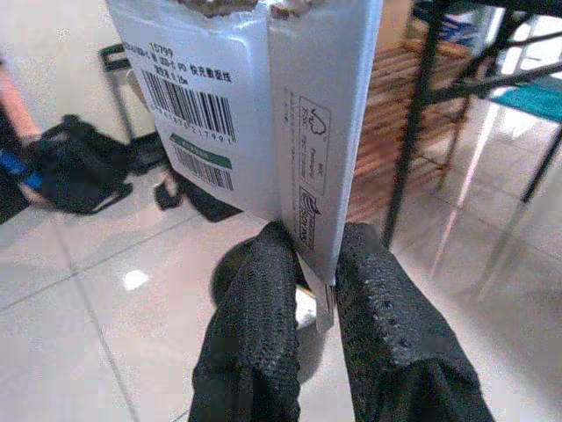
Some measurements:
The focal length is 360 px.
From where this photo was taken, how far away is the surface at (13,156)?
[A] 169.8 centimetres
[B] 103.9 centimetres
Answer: [B] 103.9 centimetres
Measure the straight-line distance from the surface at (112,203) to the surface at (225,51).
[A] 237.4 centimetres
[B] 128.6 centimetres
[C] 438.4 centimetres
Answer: [B] 128.6 centimetres
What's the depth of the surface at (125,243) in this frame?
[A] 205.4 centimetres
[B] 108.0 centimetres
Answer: [B] 108.0 centimetres
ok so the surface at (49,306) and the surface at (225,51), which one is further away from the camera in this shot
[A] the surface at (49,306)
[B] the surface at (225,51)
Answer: [A] the surface at (49,306)
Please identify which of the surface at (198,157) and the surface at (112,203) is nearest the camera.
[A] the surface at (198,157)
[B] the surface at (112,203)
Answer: [A] the surface at (198,157)
